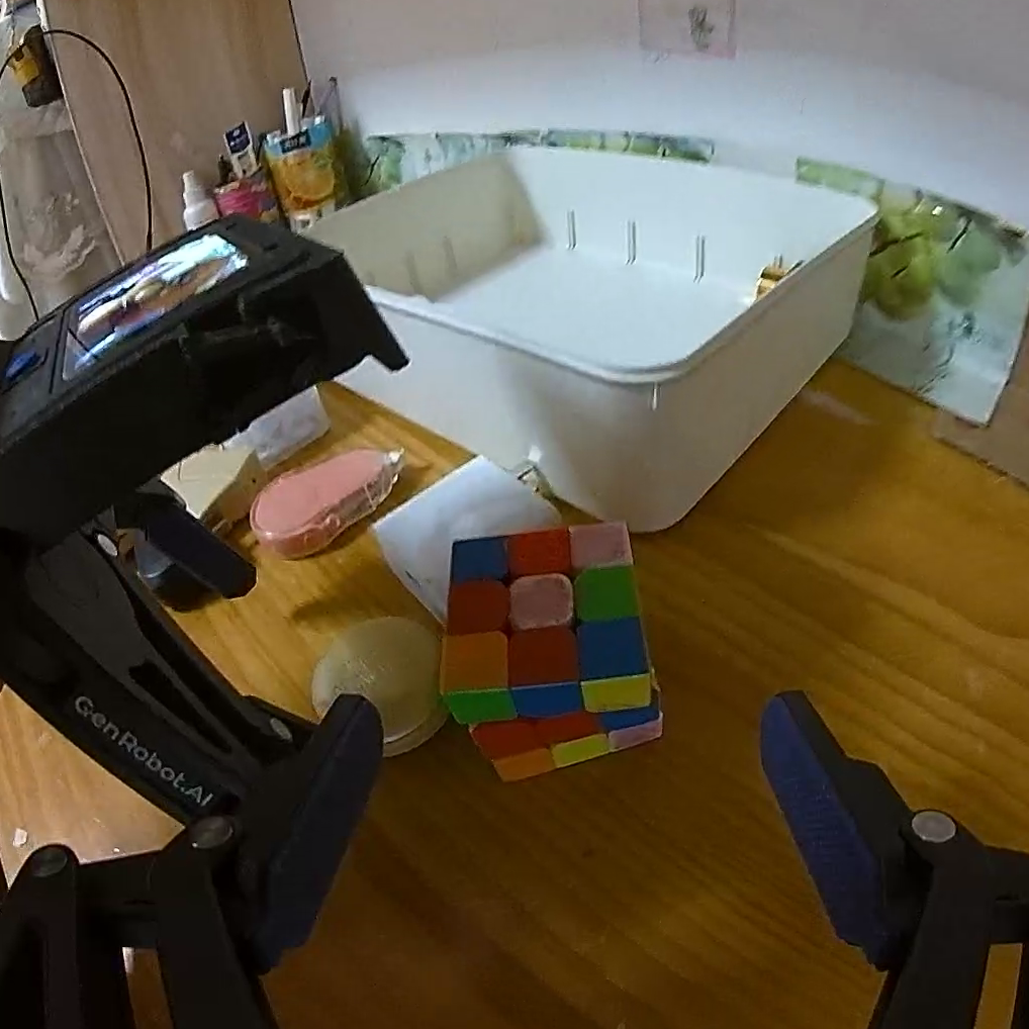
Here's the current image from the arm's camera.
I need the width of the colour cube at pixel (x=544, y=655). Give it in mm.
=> Probably around 54 mm.
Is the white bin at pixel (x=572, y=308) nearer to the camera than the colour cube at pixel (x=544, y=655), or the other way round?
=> the colour cube
